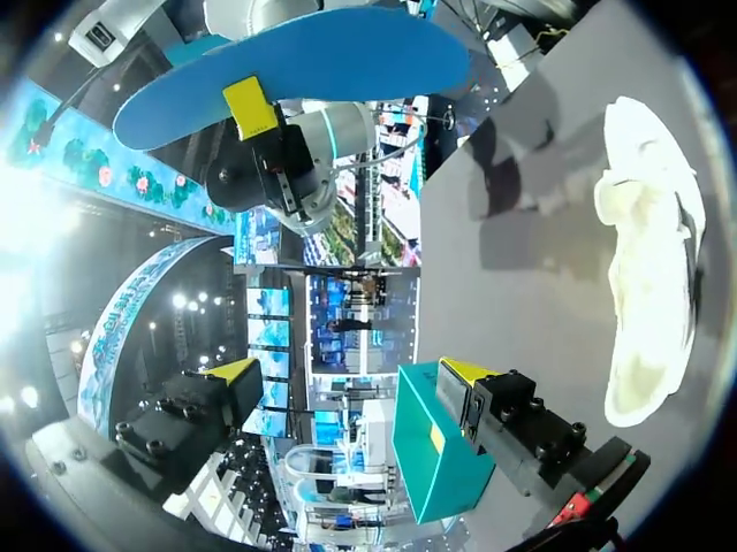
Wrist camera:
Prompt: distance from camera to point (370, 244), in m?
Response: 2.521 meters

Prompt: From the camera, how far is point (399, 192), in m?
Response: 2.415 meters

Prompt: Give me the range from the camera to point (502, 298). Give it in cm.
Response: 41.1 centimeters

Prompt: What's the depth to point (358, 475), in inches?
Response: 153.5 inches

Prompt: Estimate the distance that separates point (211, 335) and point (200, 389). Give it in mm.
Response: 6581 millimeters

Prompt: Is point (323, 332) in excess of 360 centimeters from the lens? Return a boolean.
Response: true

